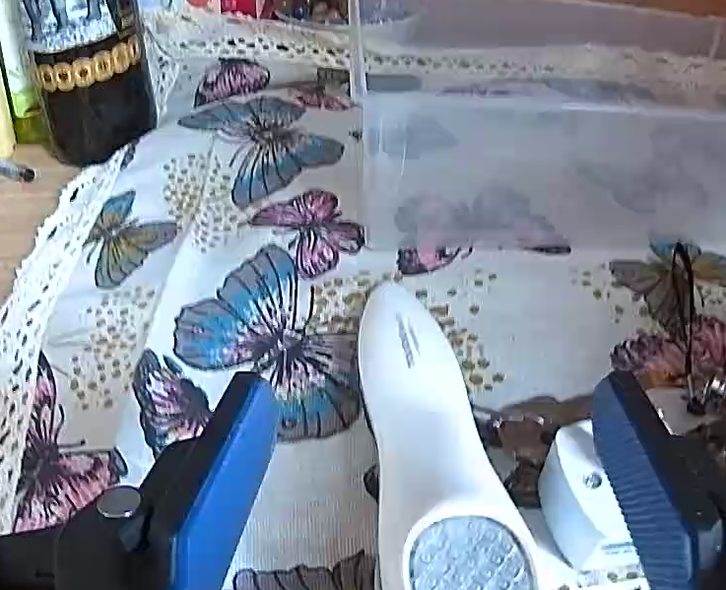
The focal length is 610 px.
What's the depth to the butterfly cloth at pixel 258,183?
Depth: 12 in.

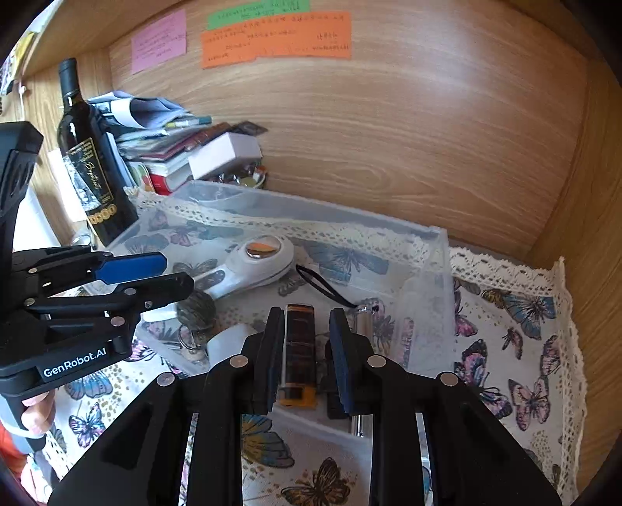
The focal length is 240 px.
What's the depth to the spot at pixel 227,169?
Depth: 11 in.

